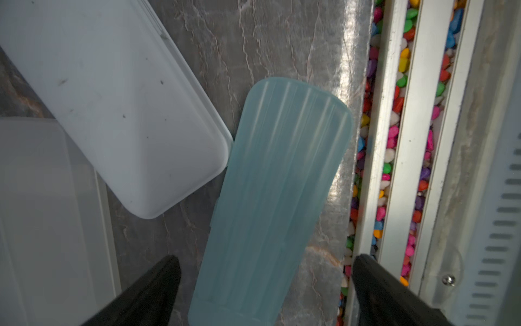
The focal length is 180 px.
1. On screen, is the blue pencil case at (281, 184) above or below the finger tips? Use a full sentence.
In the 2D image, the blue pencil case at (281, 184) is above the finger tips.
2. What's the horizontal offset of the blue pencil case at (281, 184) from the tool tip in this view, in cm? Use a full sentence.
For the fingers to line up with the blue pencil case at (281, 184), the hand should shift 1.4 centimeters right.
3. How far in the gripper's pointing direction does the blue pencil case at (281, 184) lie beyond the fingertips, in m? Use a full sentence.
In the pointing direction, the distance still to close between the jaws and the blue pencil case at (281, 184) is 0.051 meters.
